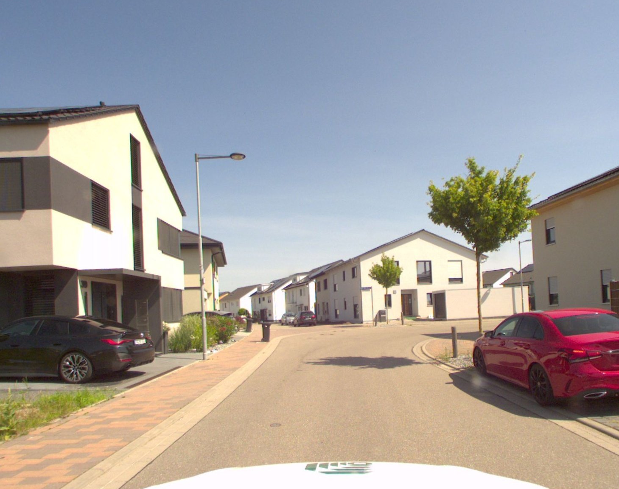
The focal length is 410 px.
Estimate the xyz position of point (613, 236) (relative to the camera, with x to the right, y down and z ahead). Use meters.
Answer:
(11.68, -0.29, 15.31)

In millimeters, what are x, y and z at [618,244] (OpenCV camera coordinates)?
(11698, 0, 15055)

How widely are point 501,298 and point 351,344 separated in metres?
21.6

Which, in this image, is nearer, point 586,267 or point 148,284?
point 148,284

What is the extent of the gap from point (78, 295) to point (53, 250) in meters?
1.50

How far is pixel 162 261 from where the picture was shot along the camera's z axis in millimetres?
18114

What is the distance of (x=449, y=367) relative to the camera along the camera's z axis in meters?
10.1

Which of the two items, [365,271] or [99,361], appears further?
[365,271]

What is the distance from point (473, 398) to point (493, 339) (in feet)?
5.35

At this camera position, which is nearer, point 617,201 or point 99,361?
point 99,361

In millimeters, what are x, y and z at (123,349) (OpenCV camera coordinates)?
(-3973, 2248, 8875)

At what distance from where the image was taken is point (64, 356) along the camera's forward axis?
8.91 meters

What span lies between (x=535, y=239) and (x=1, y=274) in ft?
70.2

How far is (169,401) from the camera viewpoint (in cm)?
682

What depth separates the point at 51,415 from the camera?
583cm

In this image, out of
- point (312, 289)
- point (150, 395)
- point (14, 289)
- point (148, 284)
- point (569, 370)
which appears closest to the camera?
point (569, 370)

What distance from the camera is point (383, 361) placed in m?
11.6

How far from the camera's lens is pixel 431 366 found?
10366 millimetres

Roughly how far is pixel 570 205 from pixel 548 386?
1498 centimetres

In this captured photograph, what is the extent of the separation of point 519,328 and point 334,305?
40.0 metres

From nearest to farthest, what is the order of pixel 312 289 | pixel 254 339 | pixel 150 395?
pixel 150 395
pixel 254 339
pixel 312 289

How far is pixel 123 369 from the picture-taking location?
876 centimetres

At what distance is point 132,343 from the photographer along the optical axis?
29.8 ft
